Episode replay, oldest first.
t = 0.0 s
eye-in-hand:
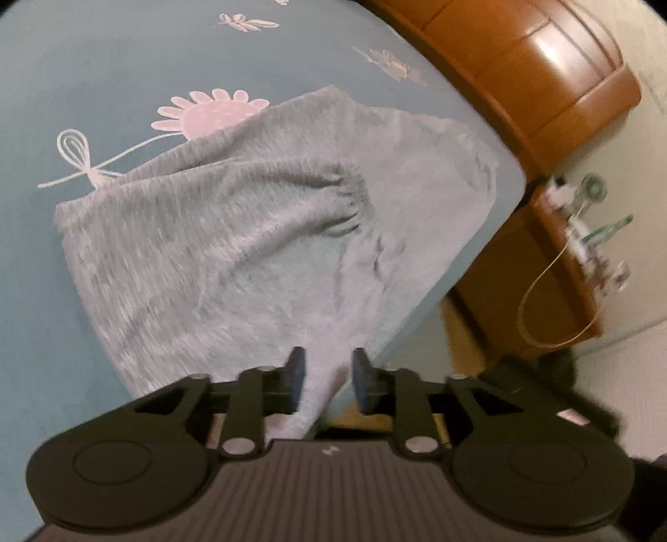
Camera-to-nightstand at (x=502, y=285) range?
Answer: 902 millimetres
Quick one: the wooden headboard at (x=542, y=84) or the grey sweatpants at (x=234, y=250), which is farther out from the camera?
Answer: the wooden headboard
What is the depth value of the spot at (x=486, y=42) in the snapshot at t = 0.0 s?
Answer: 675 millimetres
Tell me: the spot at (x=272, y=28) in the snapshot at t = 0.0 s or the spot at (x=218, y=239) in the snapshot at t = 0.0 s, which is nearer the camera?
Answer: the spot at (x=218, y=239) in the snapshot at t = 0.0 s
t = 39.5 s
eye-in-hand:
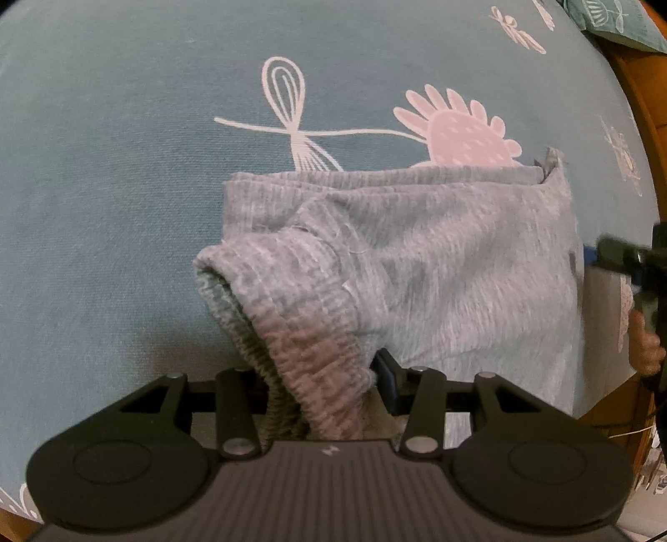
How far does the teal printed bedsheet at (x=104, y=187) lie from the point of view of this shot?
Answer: 126 millimetres
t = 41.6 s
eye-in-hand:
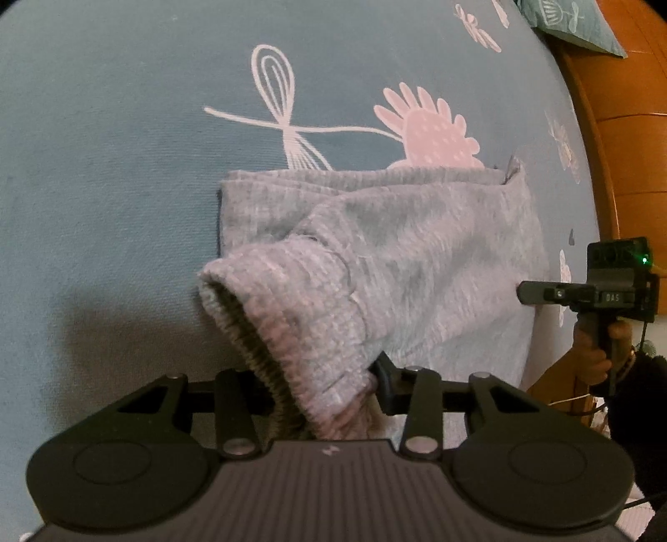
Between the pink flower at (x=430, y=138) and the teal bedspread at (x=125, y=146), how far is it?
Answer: 210 millimetres
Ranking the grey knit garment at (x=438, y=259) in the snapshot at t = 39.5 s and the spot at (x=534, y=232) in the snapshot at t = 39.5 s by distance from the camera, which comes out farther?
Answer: the spot at (x=534, y=232) in the snapshot at t = 39.5 s
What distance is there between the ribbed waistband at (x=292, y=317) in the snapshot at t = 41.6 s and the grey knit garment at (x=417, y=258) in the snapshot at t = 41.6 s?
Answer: 74 millimetres
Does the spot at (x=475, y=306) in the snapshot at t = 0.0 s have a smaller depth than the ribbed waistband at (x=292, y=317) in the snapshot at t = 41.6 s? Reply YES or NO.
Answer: NO
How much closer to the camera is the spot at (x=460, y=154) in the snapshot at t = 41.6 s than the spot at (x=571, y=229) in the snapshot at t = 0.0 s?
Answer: 552 millimetres
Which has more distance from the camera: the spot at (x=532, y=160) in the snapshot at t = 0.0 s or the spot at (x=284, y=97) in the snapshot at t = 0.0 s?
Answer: the spot at (x=532, y=160) in the snapshot at t = 0.0 s
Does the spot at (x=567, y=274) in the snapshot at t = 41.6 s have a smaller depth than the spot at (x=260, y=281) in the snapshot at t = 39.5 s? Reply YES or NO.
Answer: NO
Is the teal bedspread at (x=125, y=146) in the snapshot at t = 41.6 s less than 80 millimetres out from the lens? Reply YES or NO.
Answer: NO
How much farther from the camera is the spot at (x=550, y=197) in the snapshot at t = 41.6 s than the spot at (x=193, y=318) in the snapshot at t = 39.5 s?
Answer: 250 millimetres
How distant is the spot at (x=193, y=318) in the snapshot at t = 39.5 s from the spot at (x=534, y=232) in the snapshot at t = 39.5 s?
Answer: 221 millimetres
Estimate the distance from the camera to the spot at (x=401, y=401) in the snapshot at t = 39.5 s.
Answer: 101 millimetres
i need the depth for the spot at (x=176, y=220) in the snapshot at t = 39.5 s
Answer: 139 millimetres
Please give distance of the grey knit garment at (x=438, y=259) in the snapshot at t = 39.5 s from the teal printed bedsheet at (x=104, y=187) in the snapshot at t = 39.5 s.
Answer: 177 millimetres
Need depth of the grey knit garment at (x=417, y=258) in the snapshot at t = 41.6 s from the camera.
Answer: 150 millimetres
